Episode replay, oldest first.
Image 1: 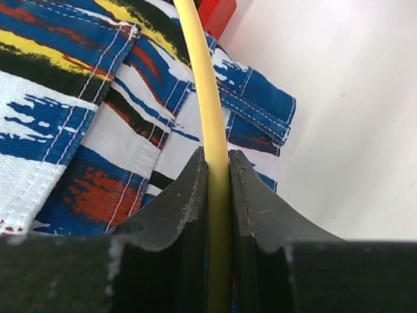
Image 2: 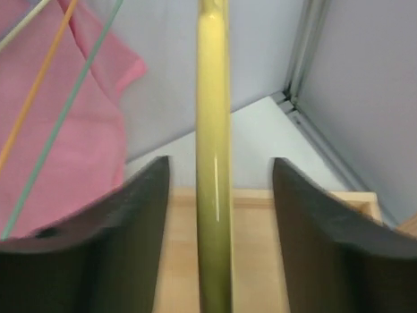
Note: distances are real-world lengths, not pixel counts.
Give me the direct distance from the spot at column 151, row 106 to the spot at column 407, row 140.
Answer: 39 centimeters
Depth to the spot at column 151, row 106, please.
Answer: 53 centimeters
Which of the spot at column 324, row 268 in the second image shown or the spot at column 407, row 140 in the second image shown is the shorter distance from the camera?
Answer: The spot at column 324, row 268 in the second image shown
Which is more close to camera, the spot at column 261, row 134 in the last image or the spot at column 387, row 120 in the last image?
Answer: The spot at column 387, row 120 in the last image
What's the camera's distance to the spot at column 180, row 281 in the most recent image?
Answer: 58 centimeters
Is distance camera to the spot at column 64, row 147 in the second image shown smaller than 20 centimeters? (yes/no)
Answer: No
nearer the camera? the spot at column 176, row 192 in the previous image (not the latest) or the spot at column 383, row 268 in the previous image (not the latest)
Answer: The spot at column 383, row 268 in the previous image (not the latest)
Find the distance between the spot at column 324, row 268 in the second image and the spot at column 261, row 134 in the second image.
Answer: 68 centimeters
